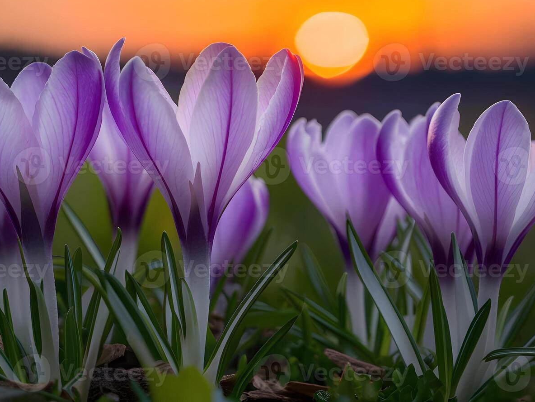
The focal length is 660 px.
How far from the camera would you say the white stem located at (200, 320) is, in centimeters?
Roughly 17.4 centimeters.
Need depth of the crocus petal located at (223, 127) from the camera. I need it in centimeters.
That's 16.7 centimeters.
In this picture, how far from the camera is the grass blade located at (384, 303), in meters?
Approximately 0.192 meters.
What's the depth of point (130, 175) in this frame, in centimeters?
That's 21.0 centimeters.
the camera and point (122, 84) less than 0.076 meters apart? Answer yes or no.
No.
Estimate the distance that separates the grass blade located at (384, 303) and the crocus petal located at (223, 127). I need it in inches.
Somewhere around 2.8 inches.
